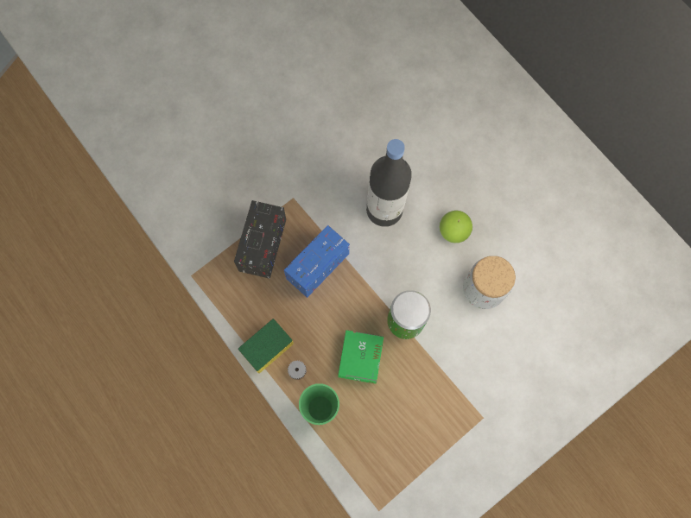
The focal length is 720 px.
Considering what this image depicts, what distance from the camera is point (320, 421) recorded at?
132.7 cm

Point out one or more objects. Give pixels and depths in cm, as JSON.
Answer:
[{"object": "box", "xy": [260, 239], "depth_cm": 139.7}, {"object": "sponge", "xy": [266, 345], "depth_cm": 137.4}, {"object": "gear", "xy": [295, 366], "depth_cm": 138.5}]

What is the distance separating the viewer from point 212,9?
1.627 m

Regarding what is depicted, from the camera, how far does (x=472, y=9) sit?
1.623 m

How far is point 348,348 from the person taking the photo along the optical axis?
1.386 m

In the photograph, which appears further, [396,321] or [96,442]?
[96,442]

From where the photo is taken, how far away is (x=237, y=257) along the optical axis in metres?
1.387

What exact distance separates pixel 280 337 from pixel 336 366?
0.124 m

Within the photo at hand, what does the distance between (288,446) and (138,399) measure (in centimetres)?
45.9

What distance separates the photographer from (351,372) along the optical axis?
1.373 meters

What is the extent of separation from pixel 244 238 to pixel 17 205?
121.4cm

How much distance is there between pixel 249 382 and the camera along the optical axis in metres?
2.122

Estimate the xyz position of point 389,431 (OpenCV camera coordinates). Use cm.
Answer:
(8.3, 32.7, 137.1)

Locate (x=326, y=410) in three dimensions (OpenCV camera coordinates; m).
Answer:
(-0.035, 0.289, 1.376)

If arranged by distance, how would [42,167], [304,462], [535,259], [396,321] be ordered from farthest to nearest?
[42,167] → [304,462] → [535,259] → [396,321]

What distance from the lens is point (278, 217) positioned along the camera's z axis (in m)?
1.411

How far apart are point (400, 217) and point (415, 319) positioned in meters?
0.257
